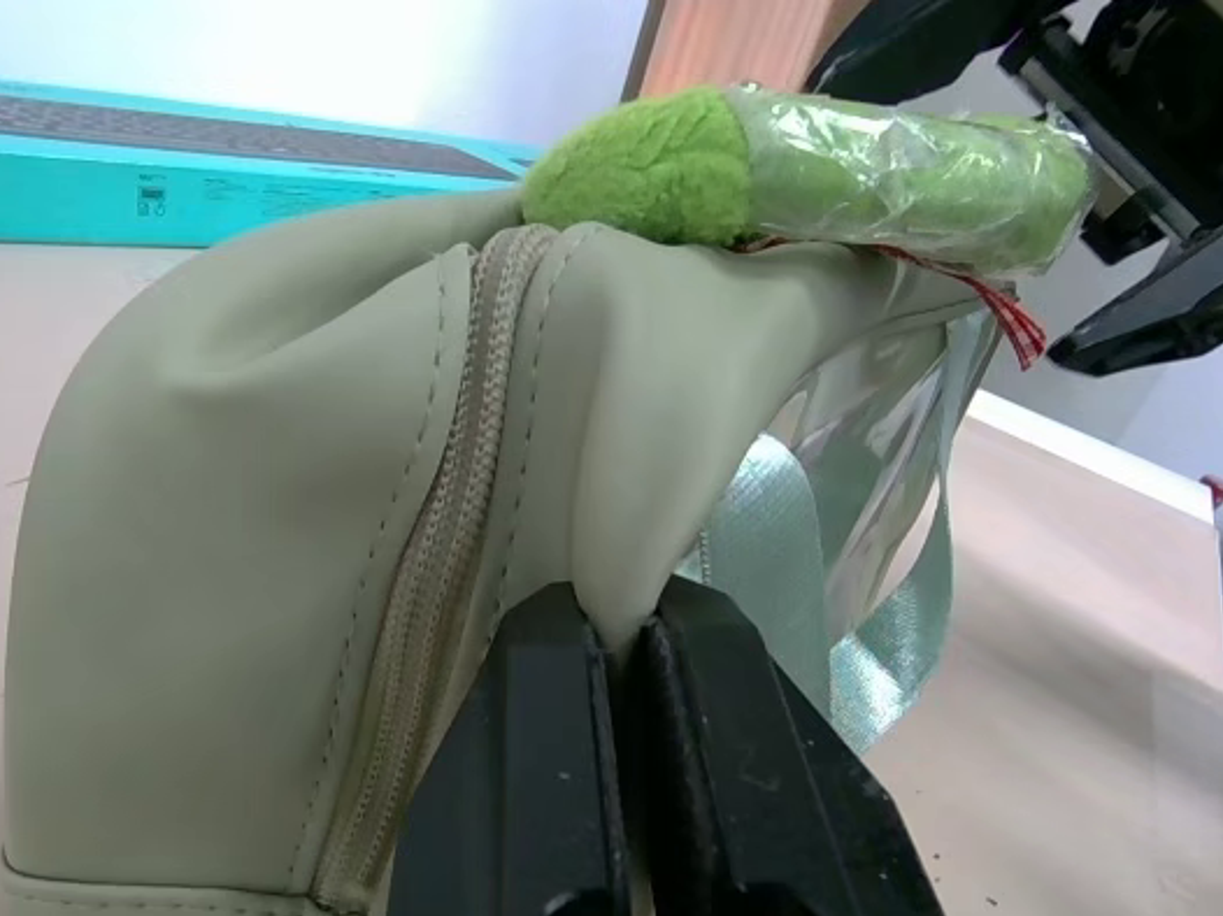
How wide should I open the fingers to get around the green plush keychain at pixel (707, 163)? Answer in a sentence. The real-world width of the green plush keychain at pixel (707, 163) is close to 1.5 cm.
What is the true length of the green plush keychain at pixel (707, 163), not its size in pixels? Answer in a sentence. The physical length of the green plush keychain at pixel (707, 163) comes to roughly 6.9 cm.
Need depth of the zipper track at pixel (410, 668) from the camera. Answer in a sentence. The range from the camera to the zipper track at pixel (410, 668) is 10.2 cm.
